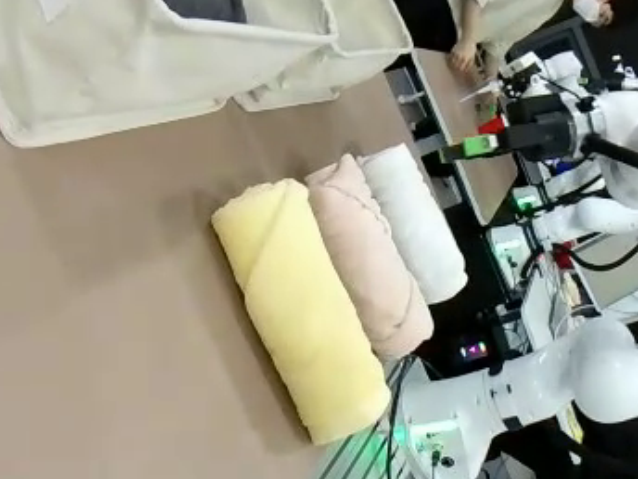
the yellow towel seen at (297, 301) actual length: 21.0 centimetres
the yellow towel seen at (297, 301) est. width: 7.9 centimetres
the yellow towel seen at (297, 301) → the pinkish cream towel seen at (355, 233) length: 16.9 centimetres
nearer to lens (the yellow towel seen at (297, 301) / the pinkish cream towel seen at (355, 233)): the yellow towel
